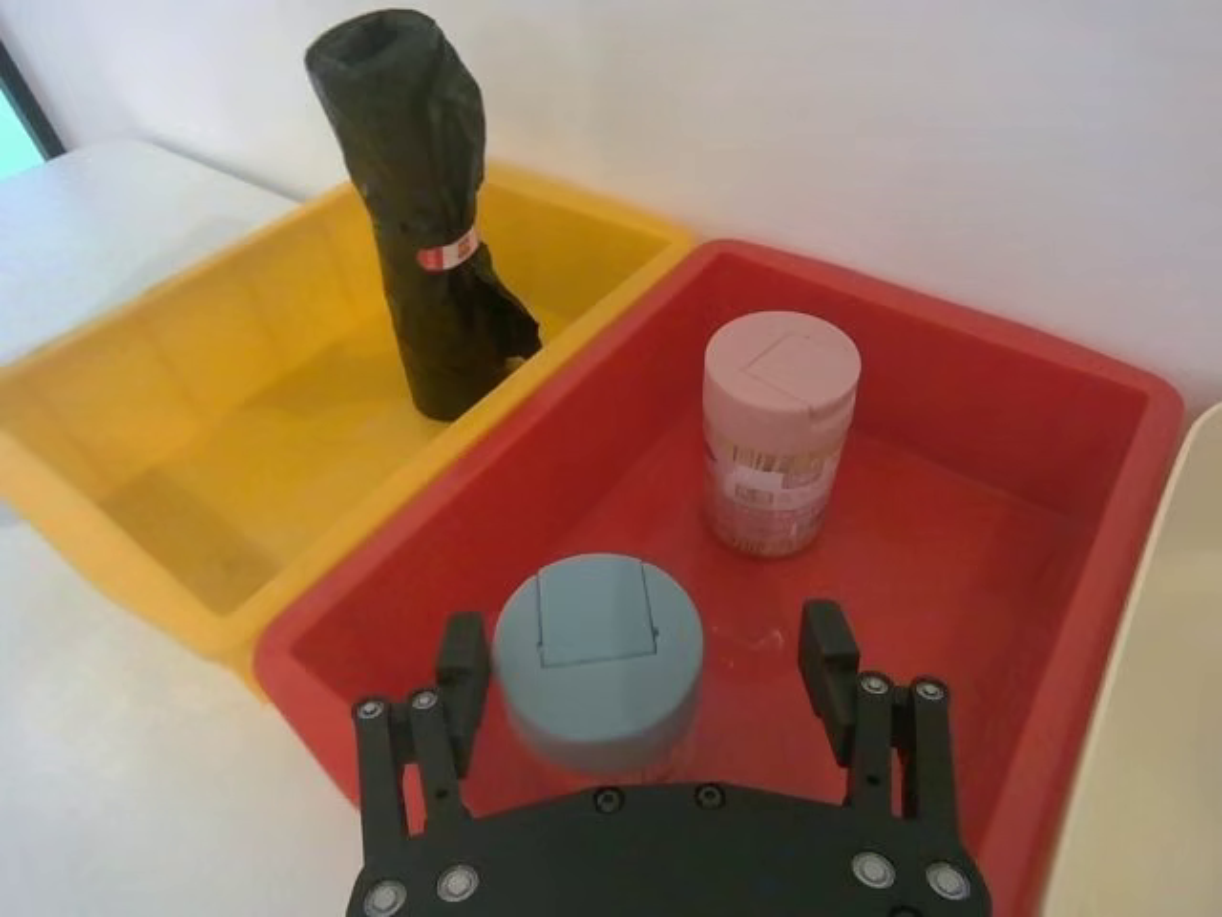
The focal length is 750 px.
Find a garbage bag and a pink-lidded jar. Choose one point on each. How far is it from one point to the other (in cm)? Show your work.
Garbage bag: at (401, 100), depth ≈ 23.4 cm
Pink-lidded jar: at (783, 371), depth ≈ 23.7 cm
Gap across the image ≈ 14.7 cm
Depth gap = 23.7 - 23.4 = 0.3 cm
Total distance = √(gap across the image² + depth gap²) = √(14.7² + 0.3²) = 14.7 cm
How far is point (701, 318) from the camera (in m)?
0.32
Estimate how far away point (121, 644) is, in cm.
27.9
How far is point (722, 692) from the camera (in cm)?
25.1
